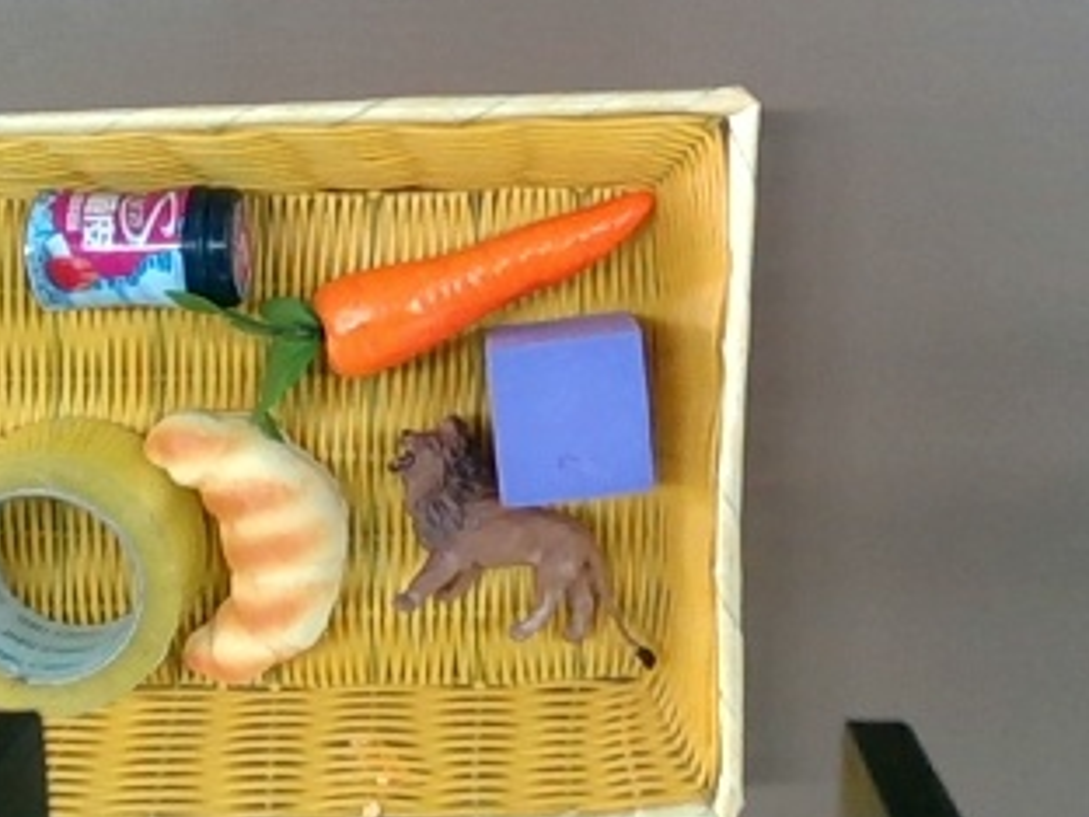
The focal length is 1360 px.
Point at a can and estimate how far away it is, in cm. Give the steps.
Pixel: (99, 246)
Endpoints: (25, 250), (249, 245)
Size in pixels = √((249 - 25)² + (250 - 245)²) = 224 px
Actual size ≈ 8.4 cm
Distance = focal length × actual size / size in pixels = 1360 × 8.4 / 224 = 51.0 cm
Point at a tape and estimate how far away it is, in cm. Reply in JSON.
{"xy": [22, 658], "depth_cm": 55.4}
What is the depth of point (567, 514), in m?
0.566
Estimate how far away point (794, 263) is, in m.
0.569
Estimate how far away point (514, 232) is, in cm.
54.6
